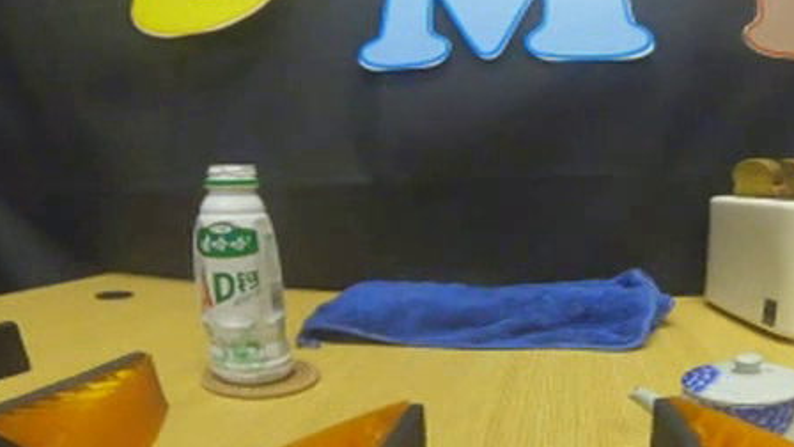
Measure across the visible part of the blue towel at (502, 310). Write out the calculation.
Actual span ≈ 34.7 cm
Endpoints: (318, 310), (670, 310)
Span in pixels = 670 - 318 = 352 px
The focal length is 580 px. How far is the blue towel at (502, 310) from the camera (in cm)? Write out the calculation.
Distance from the camera = focal length × actual span / span in pixels = 580 × 34.7 / 352 = 57.2 cm
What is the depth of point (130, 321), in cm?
54.4
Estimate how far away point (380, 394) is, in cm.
39.4
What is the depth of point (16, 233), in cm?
69.6
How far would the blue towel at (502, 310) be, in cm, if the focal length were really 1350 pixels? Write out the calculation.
Distance from the camera = focal length × actual span / span in pixels = 1350 × 34.7 / 352 = 133.1 cm
